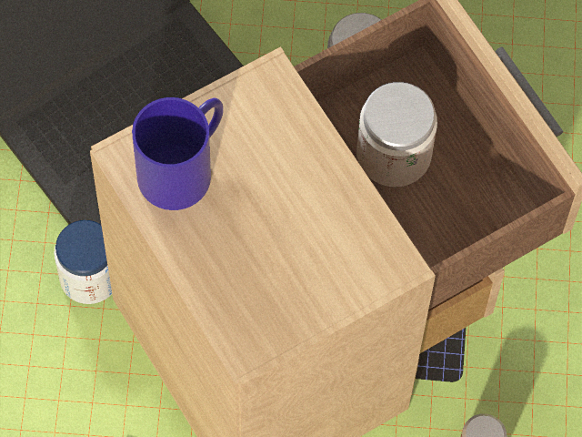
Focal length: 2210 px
[request] How distant is the mug at (175, 143) from the laptop at (94, 81)?
[reply] Approximately 0.5 meters.
[request] Tell me the distance from the viewpoint to the mug at (175, 143).
[reply] Approximately 2.4 meters.
[request] what is distance of the jar at (83, 262) to the camera
[reply] Approximately 2.7 meters.
[request] How far is the jar at (83, 262) to the spot at (62, 57)?
[reply] Approximately 0.3 meters.
